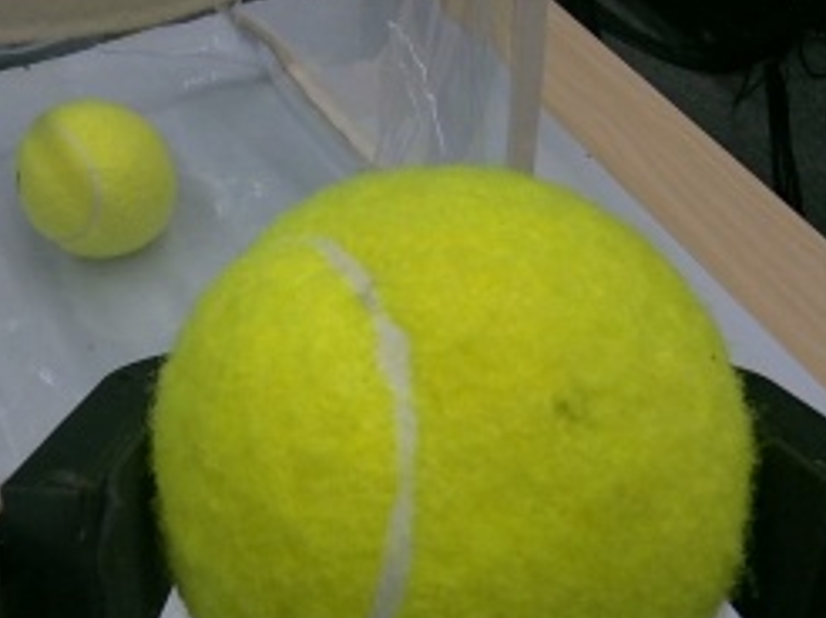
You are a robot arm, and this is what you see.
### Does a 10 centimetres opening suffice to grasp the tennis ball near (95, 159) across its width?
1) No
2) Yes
2

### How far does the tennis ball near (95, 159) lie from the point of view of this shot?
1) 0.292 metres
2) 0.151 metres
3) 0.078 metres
1

